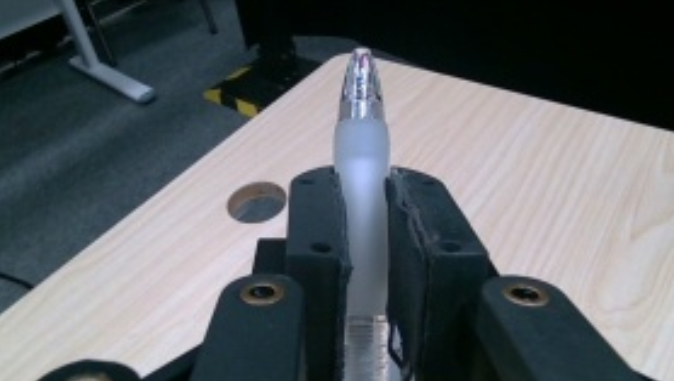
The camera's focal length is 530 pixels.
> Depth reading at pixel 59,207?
approx. 1.45 meters
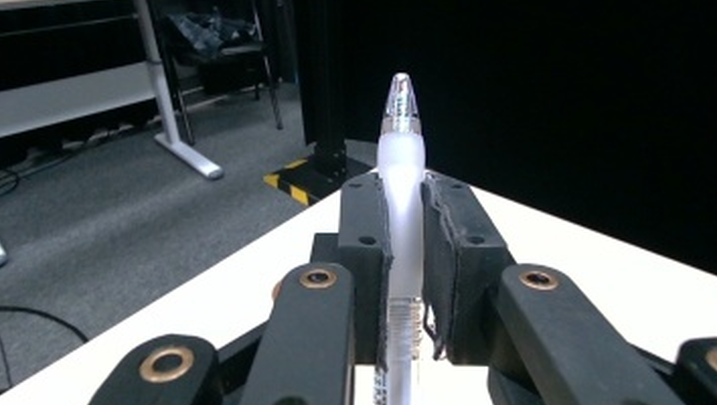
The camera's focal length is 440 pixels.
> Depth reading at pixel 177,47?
approx. 1.94 meters
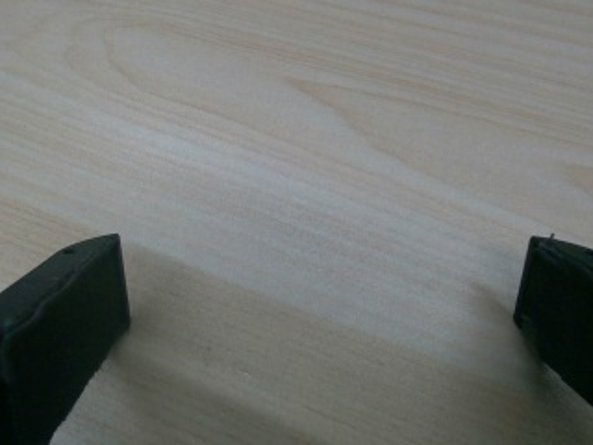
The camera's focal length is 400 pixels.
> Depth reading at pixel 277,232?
approx. 0.11 meters
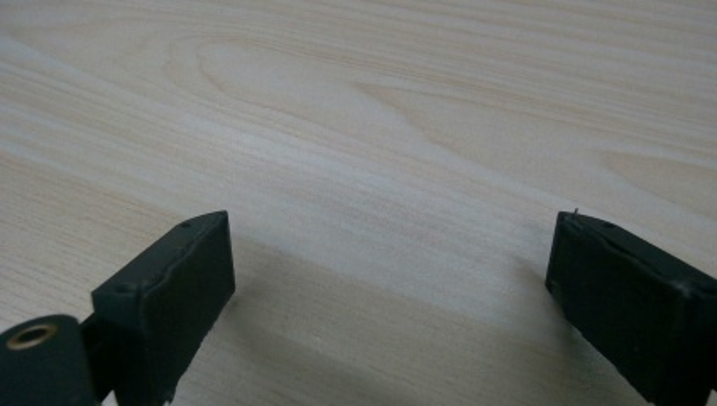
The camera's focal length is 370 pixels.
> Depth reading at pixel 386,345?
approx. 0.10 meters
